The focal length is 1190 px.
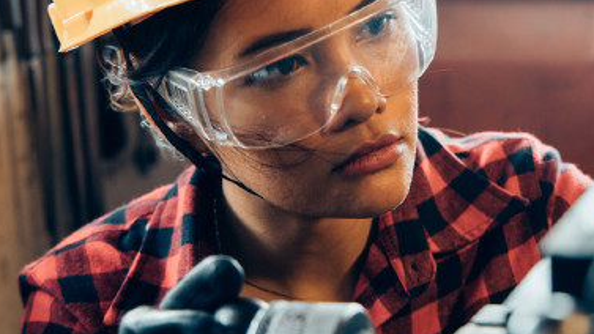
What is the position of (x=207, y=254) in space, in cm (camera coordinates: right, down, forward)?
(-12, 12, 166)

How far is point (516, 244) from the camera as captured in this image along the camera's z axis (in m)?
1.70

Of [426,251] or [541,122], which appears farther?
[541,122]

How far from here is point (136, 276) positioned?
1668 mm

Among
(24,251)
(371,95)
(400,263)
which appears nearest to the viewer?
(371,95)

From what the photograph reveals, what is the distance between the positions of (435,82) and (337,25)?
174 centimetres

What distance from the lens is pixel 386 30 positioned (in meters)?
1.41

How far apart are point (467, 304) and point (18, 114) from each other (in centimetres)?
144

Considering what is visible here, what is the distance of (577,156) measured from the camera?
9.83 feet

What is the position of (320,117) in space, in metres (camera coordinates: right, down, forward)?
(0.03, -0.06, 1.36)

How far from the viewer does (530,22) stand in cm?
299

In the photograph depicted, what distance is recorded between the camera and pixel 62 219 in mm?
2907

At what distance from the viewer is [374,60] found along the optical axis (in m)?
1.38

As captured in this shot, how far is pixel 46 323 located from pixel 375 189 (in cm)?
55

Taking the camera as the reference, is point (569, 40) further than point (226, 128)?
Yes

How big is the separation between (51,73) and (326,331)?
2277 millimetres

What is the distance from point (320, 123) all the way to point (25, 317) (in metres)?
0.58

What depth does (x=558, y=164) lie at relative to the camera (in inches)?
69.6

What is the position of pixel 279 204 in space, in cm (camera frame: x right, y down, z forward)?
(-2, 5, 150)

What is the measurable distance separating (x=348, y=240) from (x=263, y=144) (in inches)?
12.7

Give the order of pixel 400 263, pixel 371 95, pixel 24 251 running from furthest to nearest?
pixel 24 251 > pixel 400 263 > pixel 371 95

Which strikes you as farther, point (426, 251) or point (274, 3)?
point (426, 251)

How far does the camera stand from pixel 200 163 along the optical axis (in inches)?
65.1
